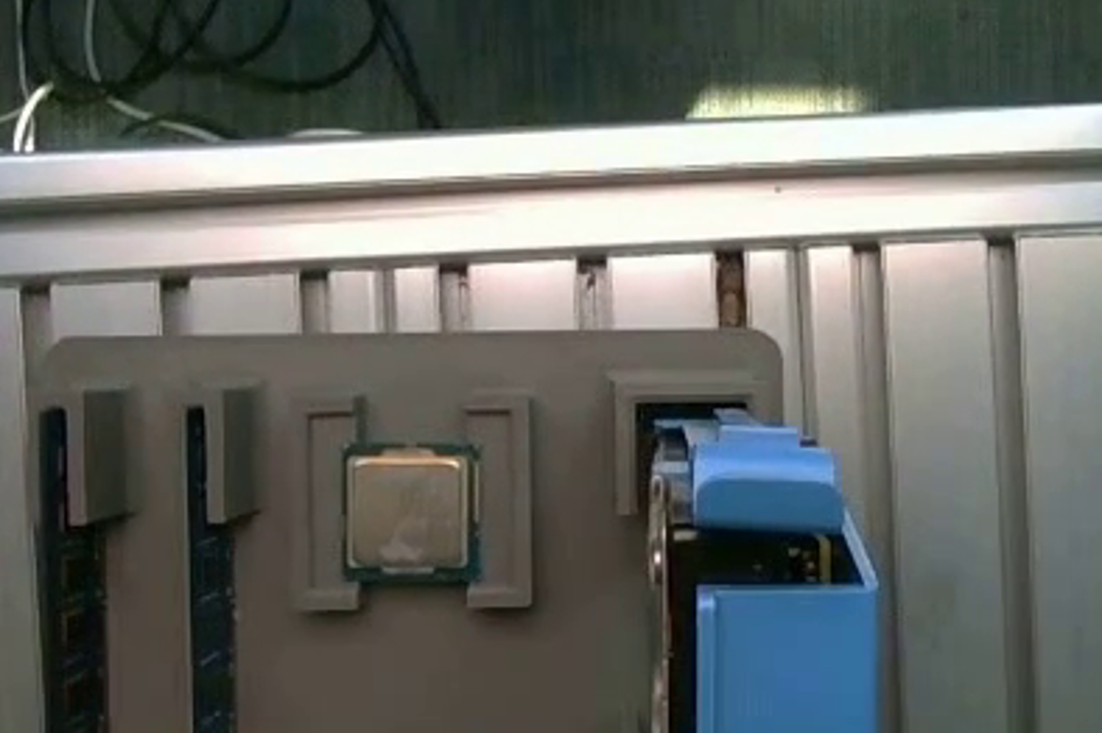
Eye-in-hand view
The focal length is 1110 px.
Input: Grasp planning: width of the processor chip in cm? Roughly is fine. Say it as you would aloud.
Output: four centimetres
Input: Which is further into the scene, the processor chip or the disk?
Output: the processor chip
Input: depth from camera for the grey parts holder
Give it in cm. Roughly is fine. Say it as you would aloud.
Output: thirty-one centimetres
